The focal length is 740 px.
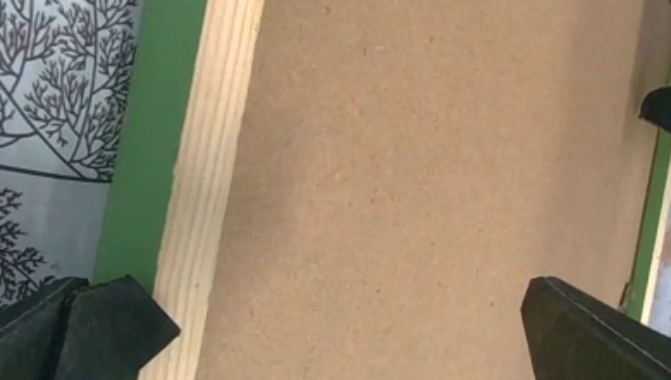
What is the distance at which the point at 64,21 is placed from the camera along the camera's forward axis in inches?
5.54

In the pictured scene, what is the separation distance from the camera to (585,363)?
116 millimetres

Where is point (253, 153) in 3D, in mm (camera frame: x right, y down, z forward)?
(-19, -8, 174)

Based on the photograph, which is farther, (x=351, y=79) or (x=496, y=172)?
(x=496, y=172)

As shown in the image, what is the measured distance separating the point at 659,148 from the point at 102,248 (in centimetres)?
35.0

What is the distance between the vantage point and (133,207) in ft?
0.488

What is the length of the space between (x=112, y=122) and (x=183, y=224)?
26 mm

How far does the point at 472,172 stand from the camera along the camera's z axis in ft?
0.845

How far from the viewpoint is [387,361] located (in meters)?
0.233

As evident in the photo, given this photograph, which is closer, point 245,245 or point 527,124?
point 245,245

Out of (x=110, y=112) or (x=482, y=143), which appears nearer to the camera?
(x=110, y=112)

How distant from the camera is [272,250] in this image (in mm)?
184

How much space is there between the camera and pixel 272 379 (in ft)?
0.625

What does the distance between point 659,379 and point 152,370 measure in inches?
3.69

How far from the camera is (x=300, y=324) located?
0.197 meters

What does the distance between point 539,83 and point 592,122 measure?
2.43 inches

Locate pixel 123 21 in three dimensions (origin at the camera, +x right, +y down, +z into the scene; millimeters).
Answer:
(-43, -34, 150)

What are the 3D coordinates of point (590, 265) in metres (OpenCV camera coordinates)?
(0.124, 0.037, 0.361)

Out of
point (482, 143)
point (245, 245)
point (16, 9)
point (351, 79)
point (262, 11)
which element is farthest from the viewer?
point (482, 143)

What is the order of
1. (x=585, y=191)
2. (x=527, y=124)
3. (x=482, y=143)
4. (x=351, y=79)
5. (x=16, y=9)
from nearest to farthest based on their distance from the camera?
(x=16, y=9) → (x=351, y=79) → (x=482, y=143) → (x=527, y=124) → (x=585, y=191)

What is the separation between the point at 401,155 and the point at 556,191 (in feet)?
0.393

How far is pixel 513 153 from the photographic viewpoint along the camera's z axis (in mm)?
279

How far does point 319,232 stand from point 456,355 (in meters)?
0.097
